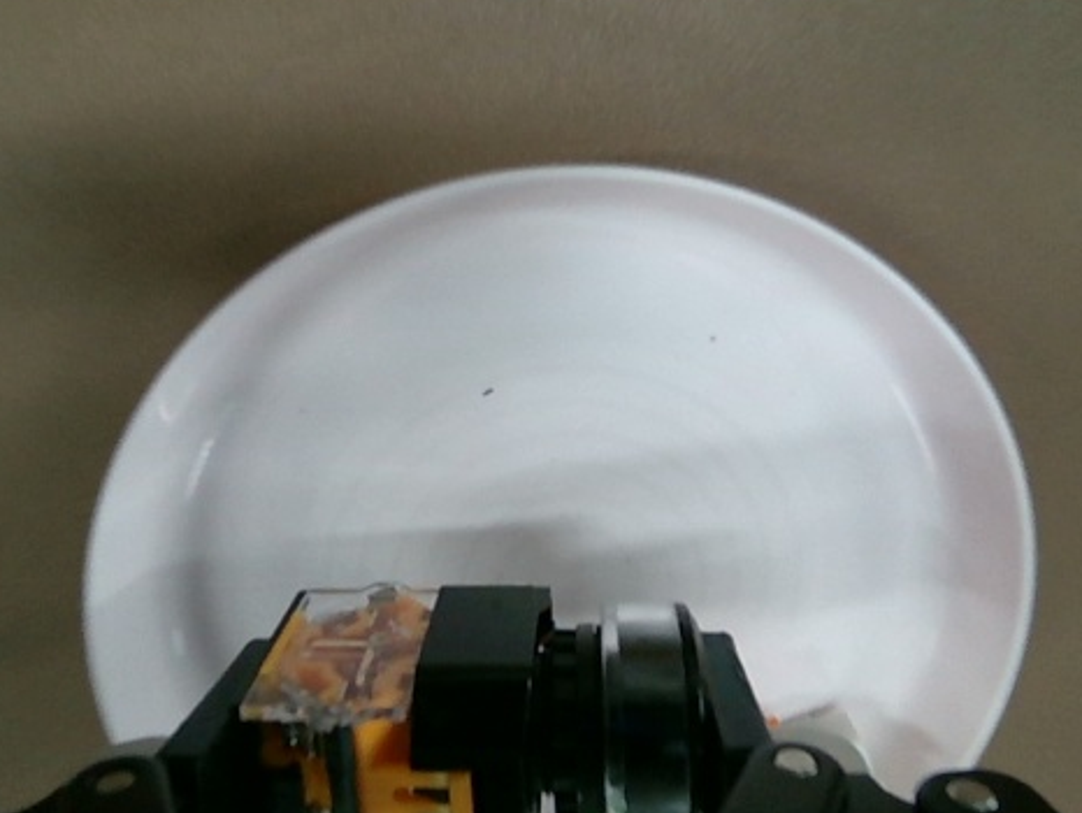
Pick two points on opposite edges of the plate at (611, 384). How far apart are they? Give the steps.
Physical size ~ 16.9 cm
Edge pixels: (125, 437), (1026, 498)
Apparent size = sqrt((1026 - 125)**2 + (498 - 437)**2) = 903 px
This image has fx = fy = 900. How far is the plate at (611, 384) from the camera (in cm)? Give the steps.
Distance from the camera = focal length * physical size / apparent size = 900 * 16.9 / 903 = 16.8 cm
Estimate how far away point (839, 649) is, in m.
0.20
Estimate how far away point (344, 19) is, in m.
0.16
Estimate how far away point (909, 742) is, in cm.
19.6
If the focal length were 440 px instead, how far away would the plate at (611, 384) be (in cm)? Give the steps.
Distance from the camera = focal length * physical size / apparent size = 440 * 16.9 / 903 = 8.2 cm
